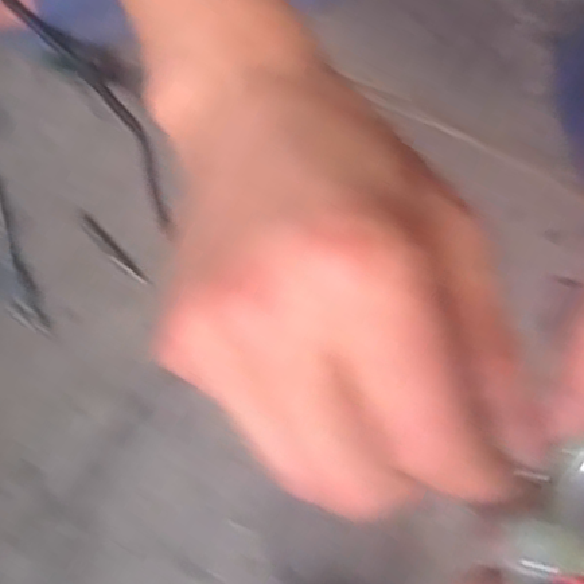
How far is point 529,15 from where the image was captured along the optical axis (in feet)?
1.855

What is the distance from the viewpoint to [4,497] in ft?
1.517

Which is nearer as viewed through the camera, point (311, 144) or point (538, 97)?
point (311, 144)

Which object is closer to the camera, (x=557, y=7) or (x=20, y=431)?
(x=20, y=431)

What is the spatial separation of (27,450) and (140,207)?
0.511 feet

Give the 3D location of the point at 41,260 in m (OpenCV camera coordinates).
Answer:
(-0.154, -0.020, 0.504)

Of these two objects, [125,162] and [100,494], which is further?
[125,162]

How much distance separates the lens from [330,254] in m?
0.183

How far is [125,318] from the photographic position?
49.1 cm

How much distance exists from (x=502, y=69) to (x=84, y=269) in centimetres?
30.3

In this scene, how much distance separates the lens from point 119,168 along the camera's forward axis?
518 millimetres

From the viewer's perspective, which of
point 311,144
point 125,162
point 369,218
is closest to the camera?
point 369,218

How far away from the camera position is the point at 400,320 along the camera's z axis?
186 mm

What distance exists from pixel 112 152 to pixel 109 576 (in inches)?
9.83

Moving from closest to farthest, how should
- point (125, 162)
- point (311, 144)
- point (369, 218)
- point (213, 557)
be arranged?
point (369, 218), point (311, 144), point (213, 557), point (125, 162)

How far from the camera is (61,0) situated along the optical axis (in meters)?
0.516

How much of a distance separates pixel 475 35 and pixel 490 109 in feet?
0.212

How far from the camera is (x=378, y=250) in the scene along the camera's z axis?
0.184 meters

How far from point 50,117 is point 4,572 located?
27.9 centimetres

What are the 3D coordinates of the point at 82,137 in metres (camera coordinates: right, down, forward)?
(-0.137, -0.101, 0.531)

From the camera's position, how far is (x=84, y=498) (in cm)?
46.3

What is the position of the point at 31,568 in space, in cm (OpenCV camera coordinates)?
(-13.9, 14.6, 45.2)

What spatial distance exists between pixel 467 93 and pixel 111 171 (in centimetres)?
23.9
